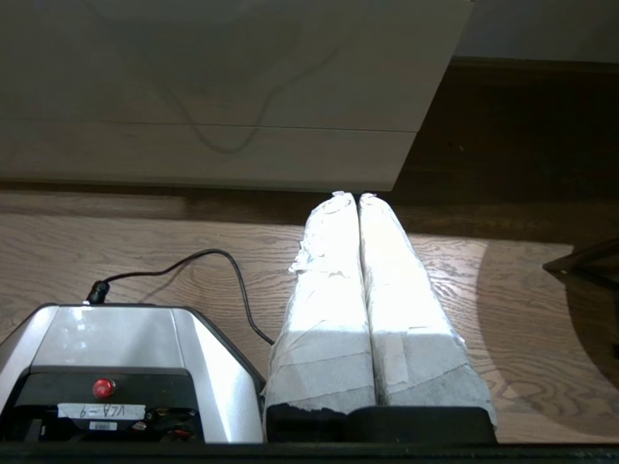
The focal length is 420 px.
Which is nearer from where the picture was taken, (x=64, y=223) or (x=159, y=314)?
(x=159, y=314)

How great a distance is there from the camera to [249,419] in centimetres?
60.8

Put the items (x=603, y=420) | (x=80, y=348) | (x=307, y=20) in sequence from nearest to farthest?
(x=307, y=20) → (x=80, y=348) → (x=603, y=420)

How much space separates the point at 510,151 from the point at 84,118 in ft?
2.870

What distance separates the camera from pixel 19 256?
0.941 meters

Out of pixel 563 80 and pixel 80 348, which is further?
pixel 563 80

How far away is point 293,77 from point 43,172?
0.618m

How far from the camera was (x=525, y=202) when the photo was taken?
0.922 m

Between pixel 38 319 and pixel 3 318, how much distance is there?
34.7 cm

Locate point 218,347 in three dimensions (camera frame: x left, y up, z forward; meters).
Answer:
(0.138, -0.177, 0.634)

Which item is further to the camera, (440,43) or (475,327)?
(475,327)

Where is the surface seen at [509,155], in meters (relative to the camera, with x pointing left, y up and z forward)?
(-0.469, 0.178, 0.954)

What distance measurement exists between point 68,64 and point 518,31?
860 mm

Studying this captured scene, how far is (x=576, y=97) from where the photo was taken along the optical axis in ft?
3.236

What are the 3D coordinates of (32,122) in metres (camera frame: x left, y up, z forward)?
(0.430, 0.170, 0.651)

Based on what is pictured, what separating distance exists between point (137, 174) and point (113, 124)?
20.0cm

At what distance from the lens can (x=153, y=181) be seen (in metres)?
0.876

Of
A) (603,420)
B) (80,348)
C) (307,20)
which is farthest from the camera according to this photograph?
(603,420)

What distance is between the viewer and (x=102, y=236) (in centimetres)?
94.7

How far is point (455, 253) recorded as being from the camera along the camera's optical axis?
89.8cm

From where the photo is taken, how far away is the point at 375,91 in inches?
21.60

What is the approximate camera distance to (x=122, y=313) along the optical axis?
644 mm

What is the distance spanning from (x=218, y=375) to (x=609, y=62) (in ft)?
3.597
